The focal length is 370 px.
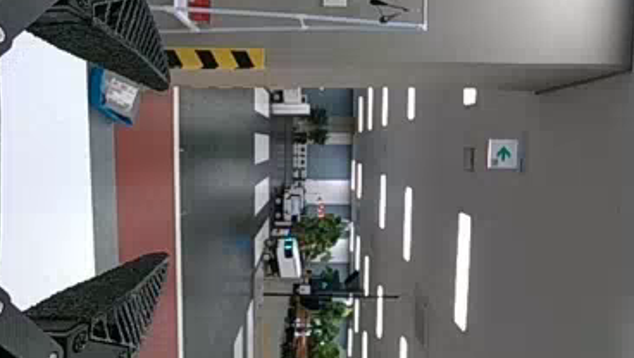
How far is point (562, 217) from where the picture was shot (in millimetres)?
2457

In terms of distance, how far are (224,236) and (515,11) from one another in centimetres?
375.6

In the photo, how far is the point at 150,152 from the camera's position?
2506 millimetres

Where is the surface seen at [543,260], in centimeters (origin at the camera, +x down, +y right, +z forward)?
(58.1, 160.7, 266.5)

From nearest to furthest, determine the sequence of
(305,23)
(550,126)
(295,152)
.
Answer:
(305,23)
(550,126)
(295,152)

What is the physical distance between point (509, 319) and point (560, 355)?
64.3cm

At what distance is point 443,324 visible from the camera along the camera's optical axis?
4664 mm

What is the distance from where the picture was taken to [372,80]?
2355 millimetres

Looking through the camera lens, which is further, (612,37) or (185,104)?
(185,104)

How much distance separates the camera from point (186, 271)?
3261mm

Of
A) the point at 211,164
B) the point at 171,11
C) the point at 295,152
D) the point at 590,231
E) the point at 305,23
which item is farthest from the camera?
the point at 295,152

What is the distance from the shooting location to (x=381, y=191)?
8776 mm

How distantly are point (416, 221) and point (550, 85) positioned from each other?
3.776 meters

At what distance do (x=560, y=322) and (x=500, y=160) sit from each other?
3.866 feet

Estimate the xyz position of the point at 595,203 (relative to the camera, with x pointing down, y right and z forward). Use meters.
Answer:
(0.145, 1.617, 2.174)

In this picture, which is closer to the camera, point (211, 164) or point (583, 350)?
point (583, 350)

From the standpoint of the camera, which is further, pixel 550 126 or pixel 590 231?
pixel 550 126

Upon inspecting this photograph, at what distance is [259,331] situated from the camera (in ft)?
23.104

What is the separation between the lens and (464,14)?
74.42 inches

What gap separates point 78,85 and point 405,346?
681.6 centimetres

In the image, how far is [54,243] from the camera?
378 millimetres

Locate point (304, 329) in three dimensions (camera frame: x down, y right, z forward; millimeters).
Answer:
(4055, -353, 10101)

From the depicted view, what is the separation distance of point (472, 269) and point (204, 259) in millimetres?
2732
